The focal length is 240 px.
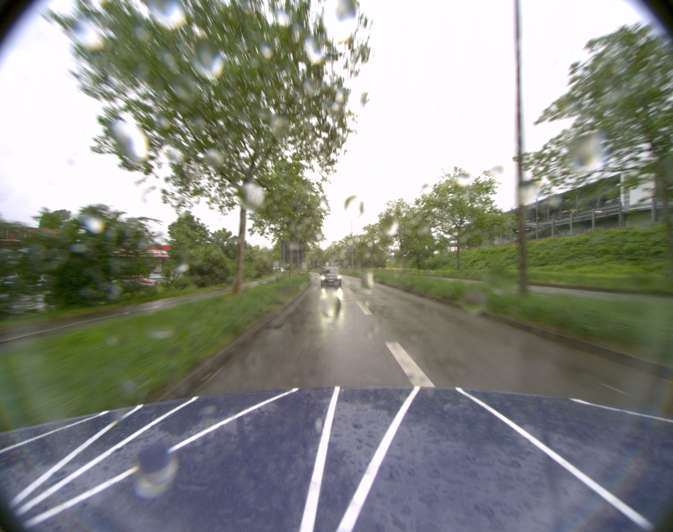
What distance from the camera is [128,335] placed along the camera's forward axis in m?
5.54

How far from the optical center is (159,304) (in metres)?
12.0

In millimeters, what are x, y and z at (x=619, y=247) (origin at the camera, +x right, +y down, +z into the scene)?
(30679, -2338, 25765)

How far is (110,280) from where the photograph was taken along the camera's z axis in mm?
12458

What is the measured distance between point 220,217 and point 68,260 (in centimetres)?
660

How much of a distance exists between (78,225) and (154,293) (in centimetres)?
610

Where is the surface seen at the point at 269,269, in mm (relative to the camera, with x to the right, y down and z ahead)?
(-14720, 184, 50608)

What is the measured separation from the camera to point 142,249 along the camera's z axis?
1252 centimetres

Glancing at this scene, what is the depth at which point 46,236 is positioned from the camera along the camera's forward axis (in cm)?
925

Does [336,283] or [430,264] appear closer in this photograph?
[336,283]

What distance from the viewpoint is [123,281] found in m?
12.1

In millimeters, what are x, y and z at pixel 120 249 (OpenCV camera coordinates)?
(-10393, -905, 11296)

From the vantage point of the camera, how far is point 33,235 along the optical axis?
27.6 feet

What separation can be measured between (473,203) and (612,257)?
51.8 feet

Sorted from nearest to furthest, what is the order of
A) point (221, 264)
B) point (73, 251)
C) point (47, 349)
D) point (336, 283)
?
point (47, 349)
point (73, 251)
point (336, 283)
point (221, 264)

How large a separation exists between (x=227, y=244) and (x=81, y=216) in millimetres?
29450

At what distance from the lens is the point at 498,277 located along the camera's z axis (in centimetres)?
1767

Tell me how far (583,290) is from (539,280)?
323 cm

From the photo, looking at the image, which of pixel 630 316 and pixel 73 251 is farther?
pixel 73 251

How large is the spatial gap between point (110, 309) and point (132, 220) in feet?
16.4

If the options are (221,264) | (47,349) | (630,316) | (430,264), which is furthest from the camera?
(430,264)

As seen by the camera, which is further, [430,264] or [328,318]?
[430,264]

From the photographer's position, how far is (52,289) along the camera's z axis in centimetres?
1168
